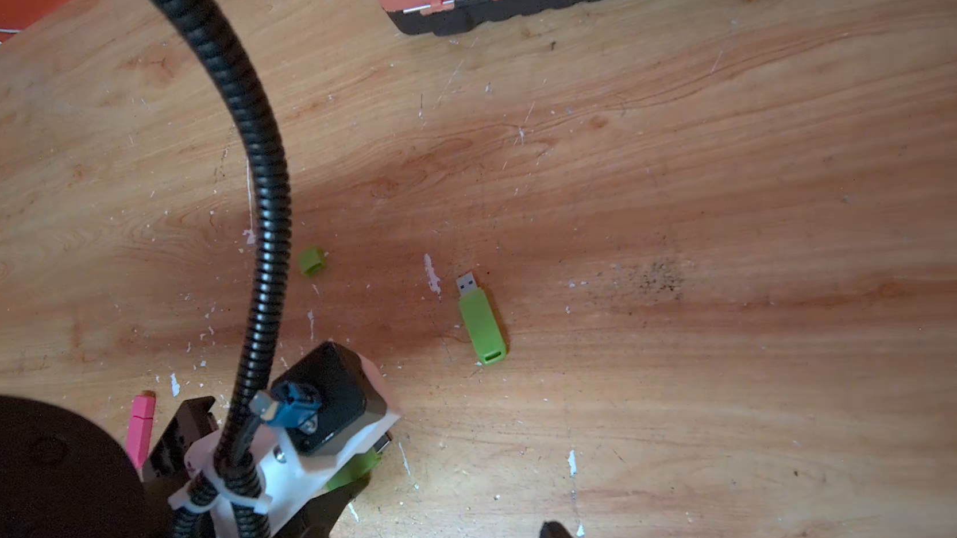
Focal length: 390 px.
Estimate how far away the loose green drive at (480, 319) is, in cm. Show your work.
True span ≈ 5.6 cm
Edges: (463, 275), (496, 361)
Apparent span = √((496 − 463)² + (361 − 275)²) = 92 px
Distance = focal length × true span ÷ apparent span = 390 × 5.6 ÷ 92 = 23.7 cm
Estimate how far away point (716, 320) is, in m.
0.20
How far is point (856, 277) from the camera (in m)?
0.18
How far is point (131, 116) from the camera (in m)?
0.43
